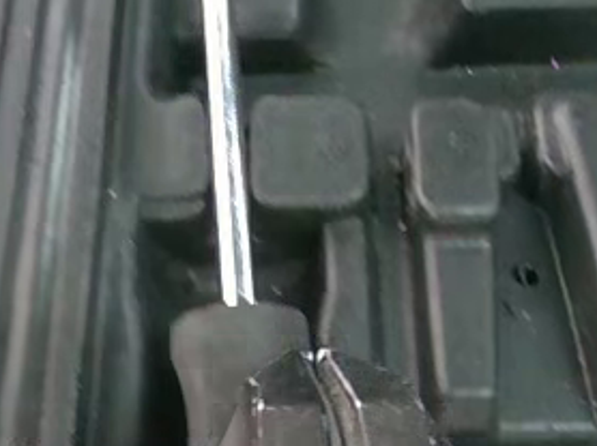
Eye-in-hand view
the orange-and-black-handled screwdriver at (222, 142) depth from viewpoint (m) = 0.124
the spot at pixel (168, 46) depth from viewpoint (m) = 0.139
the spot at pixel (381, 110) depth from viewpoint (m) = 0.143
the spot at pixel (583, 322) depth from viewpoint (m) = 0.114
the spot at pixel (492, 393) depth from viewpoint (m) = 0.106
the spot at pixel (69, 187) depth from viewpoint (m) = 0.112
